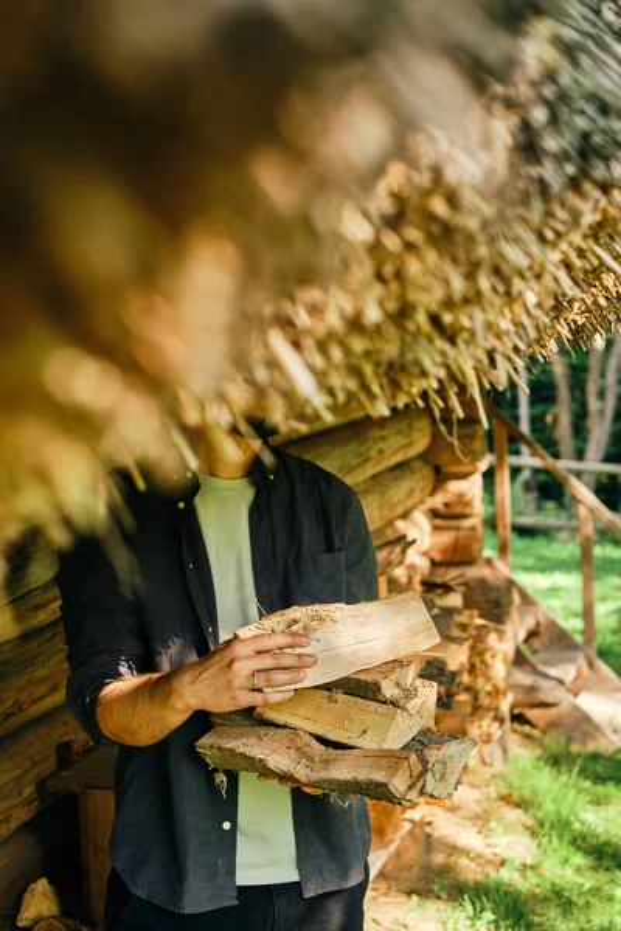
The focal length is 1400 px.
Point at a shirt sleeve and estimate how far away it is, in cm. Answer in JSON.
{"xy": [98, 627], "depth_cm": 196.3}
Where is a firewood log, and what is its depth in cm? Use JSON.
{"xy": [336, 762], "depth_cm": 179.8}
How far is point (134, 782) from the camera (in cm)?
201.4
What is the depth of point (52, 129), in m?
1.038
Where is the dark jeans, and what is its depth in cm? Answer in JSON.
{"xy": [242, 914], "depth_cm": 197.3}
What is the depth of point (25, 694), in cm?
234.9
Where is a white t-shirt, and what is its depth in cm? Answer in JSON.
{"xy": [233, 615], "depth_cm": 206.8}
